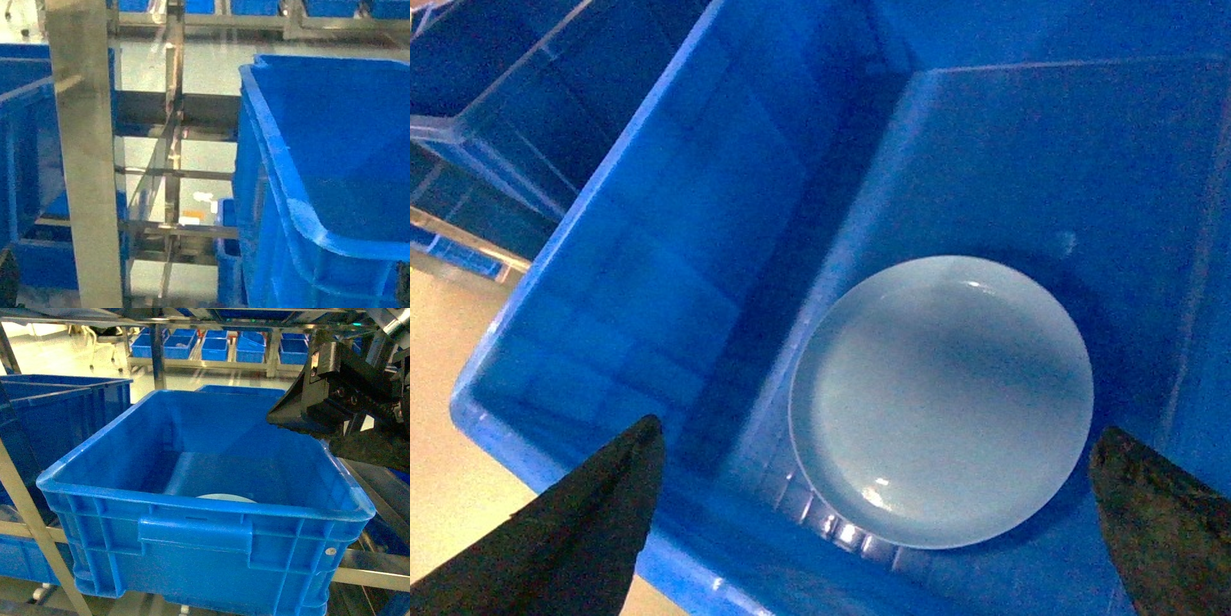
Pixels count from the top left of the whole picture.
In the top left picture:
> The distance from the gripper fingertips to the steel rack at (x=76, y=164) is what? Reply in plain English.
From the fingertips, the distance to the steel rack at (x=76, y=164) comes to 24.6 centimeters.
